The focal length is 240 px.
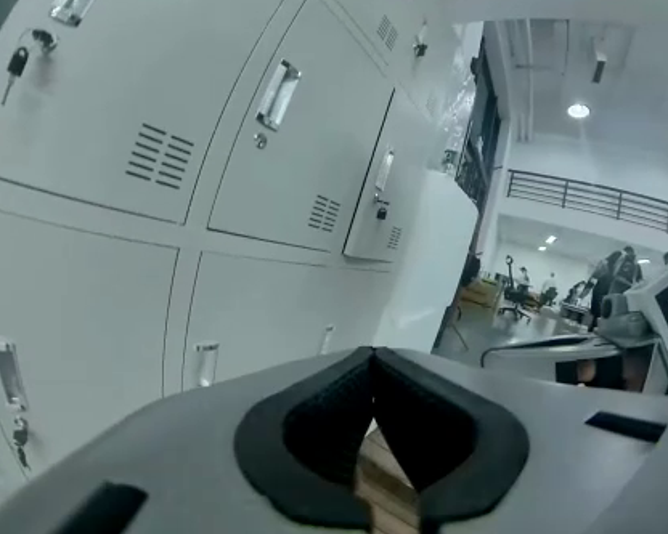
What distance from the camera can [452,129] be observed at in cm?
72.8

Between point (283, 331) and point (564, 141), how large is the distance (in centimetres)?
748.2

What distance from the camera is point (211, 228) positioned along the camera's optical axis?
315 millimetres

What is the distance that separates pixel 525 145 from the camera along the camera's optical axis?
174.46 inches

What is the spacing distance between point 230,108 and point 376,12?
40.5 centimetres

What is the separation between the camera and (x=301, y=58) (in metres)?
0.297

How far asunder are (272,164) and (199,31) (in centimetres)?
20.7

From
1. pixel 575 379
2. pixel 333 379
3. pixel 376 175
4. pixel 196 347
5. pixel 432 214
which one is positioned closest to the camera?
pixel 333 379

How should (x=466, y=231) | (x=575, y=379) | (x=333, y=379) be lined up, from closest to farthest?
(x=333, y=379)
(x=575, y=379)
(x=466, y=231)

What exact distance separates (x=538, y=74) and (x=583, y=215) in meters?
3.469

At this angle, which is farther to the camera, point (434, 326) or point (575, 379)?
point (434, 326)

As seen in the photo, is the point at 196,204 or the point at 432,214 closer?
the point at 196,204

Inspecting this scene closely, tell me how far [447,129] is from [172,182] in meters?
0.856

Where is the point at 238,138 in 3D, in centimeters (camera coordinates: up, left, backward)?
(16.9, 13.4, -29.3)

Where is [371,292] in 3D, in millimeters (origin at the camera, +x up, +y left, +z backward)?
(-73, -104, -671)

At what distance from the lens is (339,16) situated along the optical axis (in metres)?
0.298

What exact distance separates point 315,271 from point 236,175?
24.0 cm

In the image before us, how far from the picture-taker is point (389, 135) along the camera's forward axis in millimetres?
508

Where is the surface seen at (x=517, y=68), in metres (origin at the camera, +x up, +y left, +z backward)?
(3.901, -3.592, -2.958)

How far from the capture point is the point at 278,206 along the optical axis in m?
0.378

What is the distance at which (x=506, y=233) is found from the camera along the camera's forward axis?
4.595 m

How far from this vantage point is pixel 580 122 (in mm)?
3246

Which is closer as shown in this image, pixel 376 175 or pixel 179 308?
pixel 179 308
